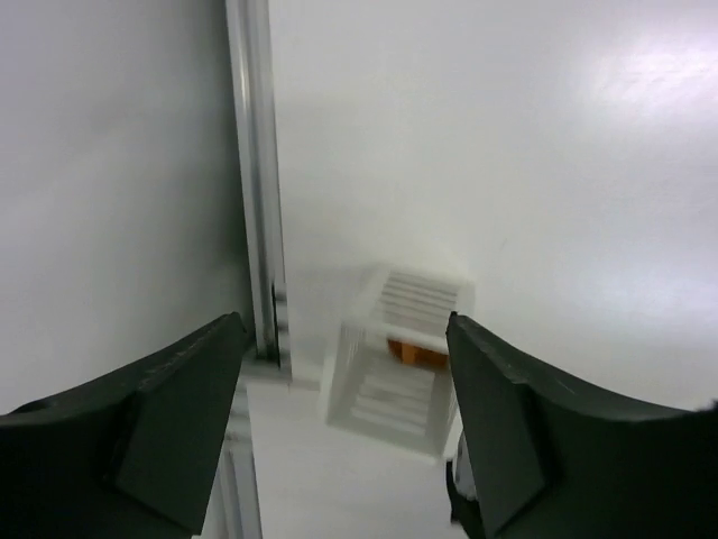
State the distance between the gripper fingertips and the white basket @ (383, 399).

About 0.189 meters

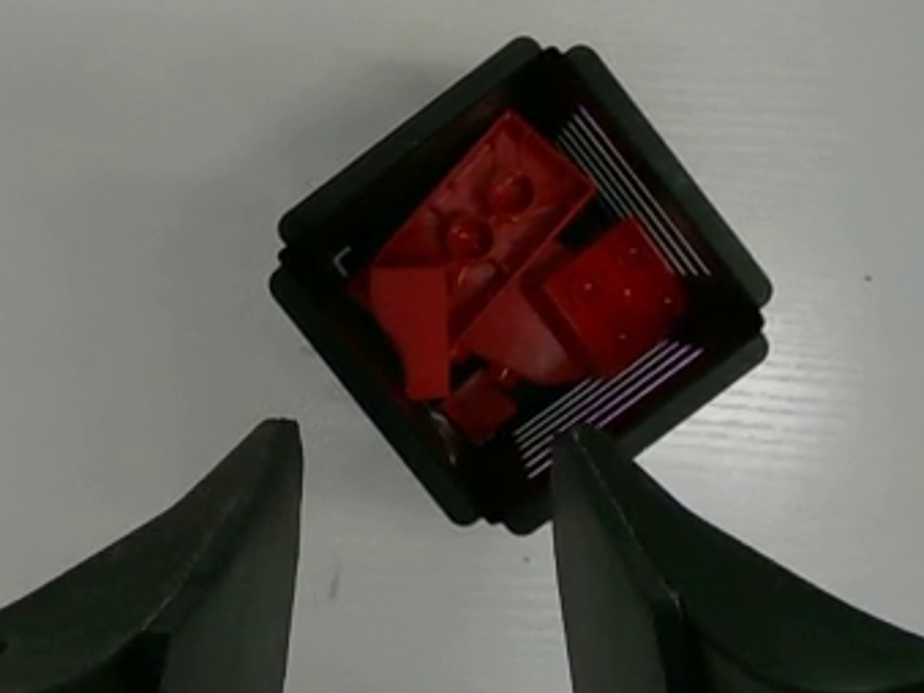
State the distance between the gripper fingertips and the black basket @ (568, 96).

About 0.120 meters

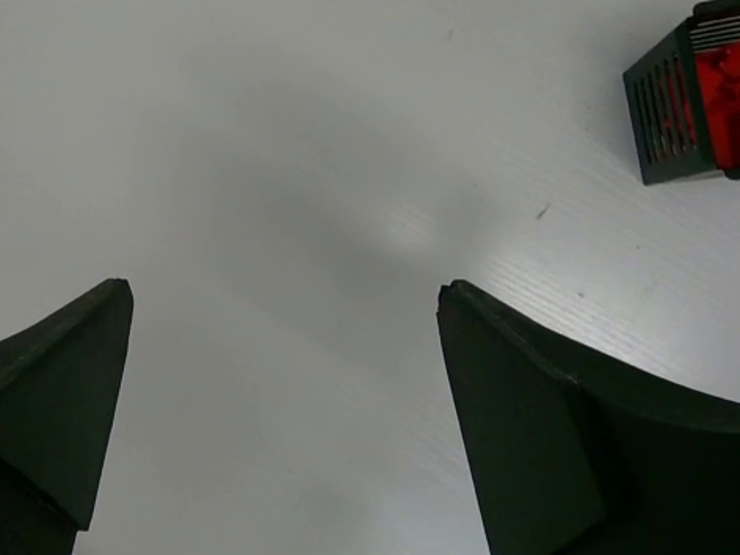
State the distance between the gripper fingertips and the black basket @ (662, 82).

About 0.282 meters

